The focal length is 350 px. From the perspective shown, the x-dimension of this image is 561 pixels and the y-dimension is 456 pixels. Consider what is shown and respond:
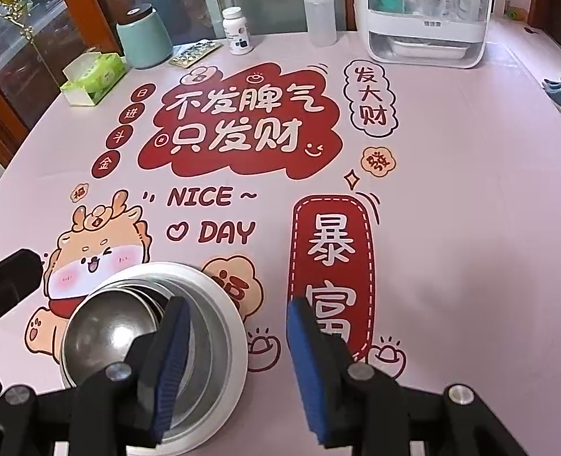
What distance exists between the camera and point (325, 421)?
0.230 ft

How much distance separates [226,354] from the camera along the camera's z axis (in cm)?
33.0

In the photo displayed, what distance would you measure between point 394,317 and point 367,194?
0.538ft

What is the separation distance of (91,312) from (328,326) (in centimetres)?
24.2

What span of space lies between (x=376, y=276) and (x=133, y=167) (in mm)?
404

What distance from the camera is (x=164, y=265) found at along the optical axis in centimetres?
39.1

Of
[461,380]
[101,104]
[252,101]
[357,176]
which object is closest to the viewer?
[461,380]

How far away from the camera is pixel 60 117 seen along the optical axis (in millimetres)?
650

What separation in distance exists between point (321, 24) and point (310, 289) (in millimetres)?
540

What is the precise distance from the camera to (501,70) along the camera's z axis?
564 millimetres

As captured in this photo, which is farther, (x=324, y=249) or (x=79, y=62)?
(x=79, y=62)

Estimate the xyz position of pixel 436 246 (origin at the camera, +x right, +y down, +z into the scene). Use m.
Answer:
(0.190, 0.024, 0.386)

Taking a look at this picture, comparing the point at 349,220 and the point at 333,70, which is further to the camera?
the point at 333,70

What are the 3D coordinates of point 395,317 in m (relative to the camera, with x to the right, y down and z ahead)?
(0.126, 0.096, 0.349)

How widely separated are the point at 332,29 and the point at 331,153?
1.117ft

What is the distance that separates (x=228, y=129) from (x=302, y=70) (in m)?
0.203

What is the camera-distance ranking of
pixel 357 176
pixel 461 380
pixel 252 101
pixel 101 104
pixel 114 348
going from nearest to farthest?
1. pixel 114 348
2. pixel 461 380
3. pixel 357 176
4. pixel 252 101
5. pixel 101 104

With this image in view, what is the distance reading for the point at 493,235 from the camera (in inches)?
15.11

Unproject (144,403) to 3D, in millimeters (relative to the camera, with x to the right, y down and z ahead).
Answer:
(-31, 42, 69)

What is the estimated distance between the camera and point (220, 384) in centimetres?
31.4

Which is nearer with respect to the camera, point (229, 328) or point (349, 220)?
point (229, 328)

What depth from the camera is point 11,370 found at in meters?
0.339

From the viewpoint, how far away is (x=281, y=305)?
0.371m
